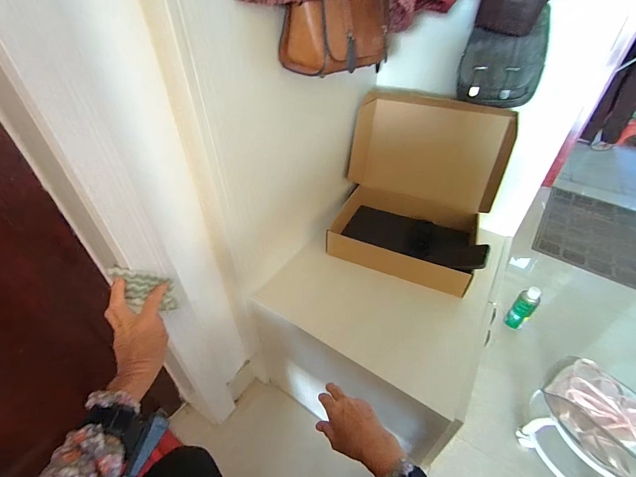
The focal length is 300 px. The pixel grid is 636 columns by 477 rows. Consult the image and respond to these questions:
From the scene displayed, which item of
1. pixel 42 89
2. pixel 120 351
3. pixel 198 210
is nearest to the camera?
pixel 42 89

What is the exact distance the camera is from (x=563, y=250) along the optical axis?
156.5cm

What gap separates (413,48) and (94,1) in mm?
688

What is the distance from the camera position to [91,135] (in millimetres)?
369

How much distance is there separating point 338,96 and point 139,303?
60.8 cm

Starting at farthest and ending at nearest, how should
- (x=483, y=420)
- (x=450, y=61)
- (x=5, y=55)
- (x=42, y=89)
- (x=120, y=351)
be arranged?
(x=483, y=420) > (x=450, y=61) > (x=120, y=351) > (x=42, y=89) > (x=5, y=55)

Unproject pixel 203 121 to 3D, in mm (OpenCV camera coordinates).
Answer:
(-170, -175, 443)

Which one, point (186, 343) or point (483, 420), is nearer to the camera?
point (186, 343)

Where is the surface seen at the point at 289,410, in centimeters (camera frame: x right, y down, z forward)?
(-7.9, 49.4, 87.6)

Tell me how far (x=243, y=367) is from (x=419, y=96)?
3.100 feet

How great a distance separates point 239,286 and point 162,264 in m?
0.186

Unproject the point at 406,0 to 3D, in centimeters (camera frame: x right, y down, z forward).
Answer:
(13.6, -36.5, 43.6)

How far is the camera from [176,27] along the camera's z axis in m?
0.359

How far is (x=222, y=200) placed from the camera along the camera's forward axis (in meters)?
0.532

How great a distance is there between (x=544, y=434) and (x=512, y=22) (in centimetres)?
99.6

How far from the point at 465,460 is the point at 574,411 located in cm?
40.8

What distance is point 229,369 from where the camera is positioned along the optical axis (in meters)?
0.830

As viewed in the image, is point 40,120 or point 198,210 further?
point 198,210

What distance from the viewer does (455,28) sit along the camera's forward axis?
67.1 centimetres

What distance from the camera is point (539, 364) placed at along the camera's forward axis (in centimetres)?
103.2

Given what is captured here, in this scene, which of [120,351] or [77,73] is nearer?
[77,73]

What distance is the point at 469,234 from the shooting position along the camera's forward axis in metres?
0.767

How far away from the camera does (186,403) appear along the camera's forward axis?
939mm
